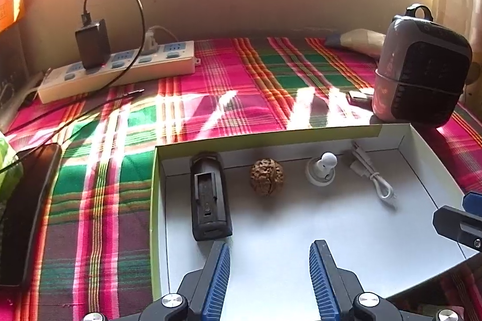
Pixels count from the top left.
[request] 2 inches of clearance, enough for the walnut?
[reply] yes
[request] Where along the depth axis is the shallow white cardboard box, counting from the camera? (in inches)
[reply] approximately 7.5 inches
